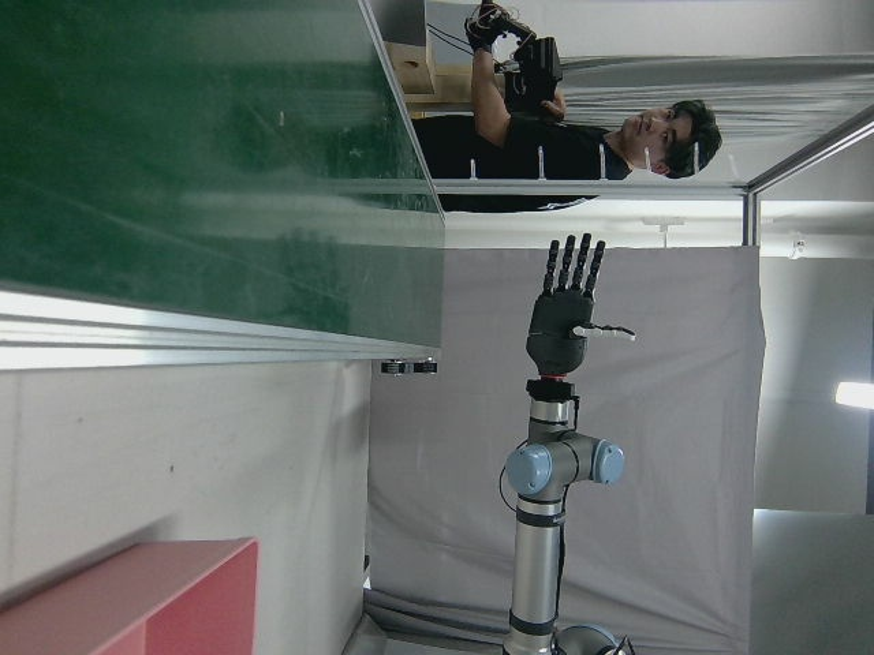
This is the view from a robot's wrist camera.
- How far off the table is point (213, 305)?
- It's 208 mm up.
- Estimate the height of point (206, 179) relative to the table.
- Its height is 208 mm.
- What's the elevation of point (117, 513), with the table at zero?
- It's 0 mm up.
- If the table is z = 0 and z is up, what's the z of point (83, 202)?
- It's 208 mm up.
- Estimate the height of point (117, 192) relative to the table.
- Its height is 208 mm.
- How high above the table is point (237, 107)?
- Its height is 208 mm.
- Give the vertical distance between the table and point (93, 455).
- Its height is 0 mm.
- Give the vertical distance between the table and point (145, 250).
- It's 208 mm up.
